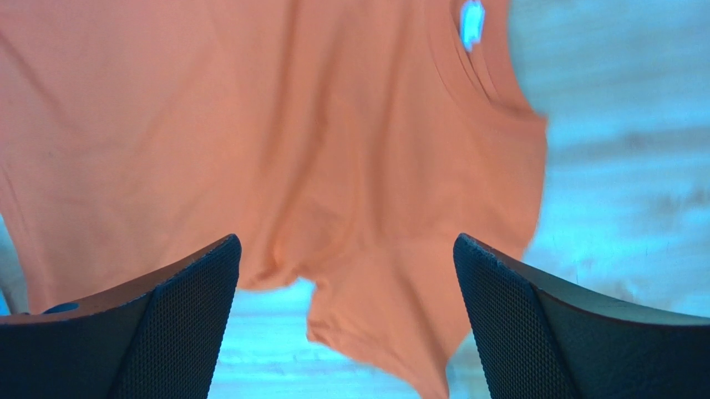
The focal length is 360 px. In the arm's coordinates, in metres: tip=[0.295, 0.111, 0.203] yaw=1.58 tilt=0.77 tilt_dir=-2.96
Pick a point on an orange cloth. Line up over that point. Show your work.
Orange cloth: pixel (302, 125)
Where the gripper would land: (385, 190)
Error right in the image ≈ -0.080 m
Error up in the image ≈ 0.062 m
Image right, in the arm's axes = (cos(yaw), sin(yaw)) = (cos(1.58), sin(1.58)) = (-0.009, 1.000)
Image up, in the arm's axes = (-sin(yaw), cos(yaw)) = (-1.000, -0.009)
Move = error right × image right + error up × image up = -0.080 × (-0.009, 1.000) + 0.062 × (-1.000, -0.009) = (-0.061, -0.081) m
Goal = tip + move = (0.295, 0.111) + (-0.061, -0.081) = (0.234, 0.030) m
Distance to move = √((-0.061)² + (-0.081)²) = 0.101 m
Lined up already (within 0.02 m)? 0.101 ≥ 0.02, so no
